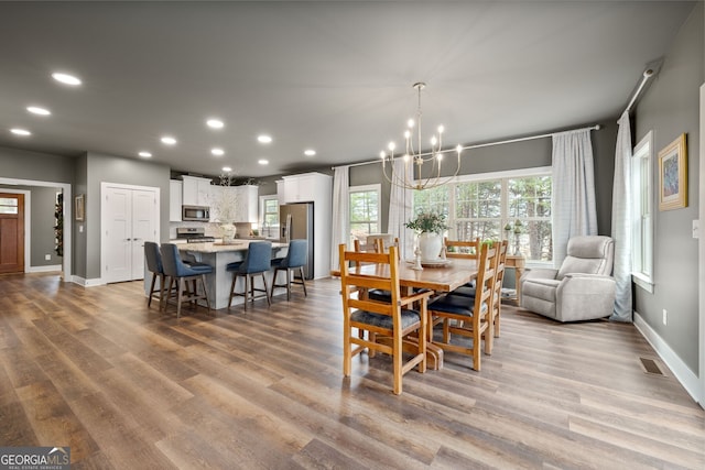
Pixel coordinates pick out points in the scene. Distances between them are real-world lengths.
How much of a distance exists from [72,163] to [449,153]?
7442mm

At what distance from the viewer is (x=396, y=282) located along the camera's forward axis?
2062mm

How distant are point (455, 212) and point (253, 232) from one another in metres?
5.32

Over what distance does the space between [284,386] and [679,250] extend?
10.2 feet

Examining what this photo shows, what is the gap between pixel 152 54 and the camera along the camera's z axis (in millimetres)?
2518

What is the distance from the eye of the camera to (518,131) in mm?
4547

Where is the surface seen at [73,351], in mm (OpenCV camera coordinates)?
(-2461, 1029, 2789)

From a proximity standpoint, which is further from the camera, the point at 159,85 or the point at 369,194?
the point at 369,194

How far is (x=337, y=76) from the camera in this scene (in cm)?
290

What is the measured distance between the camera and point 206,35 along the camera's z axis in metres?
2.27

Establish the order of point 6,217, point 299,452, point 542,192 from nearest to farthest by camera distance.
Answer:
point 299,452 → point 542,192 → point 6,217

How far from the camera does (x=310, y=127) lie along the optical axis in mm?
4391

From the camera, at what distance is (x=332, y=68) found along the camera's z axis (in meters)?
2.76

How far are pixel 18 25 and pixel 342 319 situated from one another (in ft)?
11.9

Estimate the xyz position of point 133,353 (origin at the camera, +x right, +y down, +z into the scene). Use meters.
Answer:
(-1.90, 1.04, 2.75)

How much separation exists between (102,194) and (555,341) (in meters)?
7.55

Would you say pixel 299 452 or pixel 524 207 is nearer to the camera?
pixel 299 452

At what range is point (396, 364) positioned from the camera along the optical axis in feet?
6.98

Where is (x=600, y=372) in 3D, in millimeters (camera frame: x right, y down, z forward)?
(1883, 1044, 2398)

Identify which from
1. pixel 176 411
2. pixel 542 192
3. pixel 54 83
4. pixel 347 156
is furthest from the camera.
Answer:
pixel 347 156

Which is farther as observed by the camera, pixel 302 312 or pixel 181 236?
pixel 181 236

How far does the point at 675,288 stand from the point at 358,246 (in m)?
2.60

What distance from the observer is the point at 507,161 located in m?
4.99
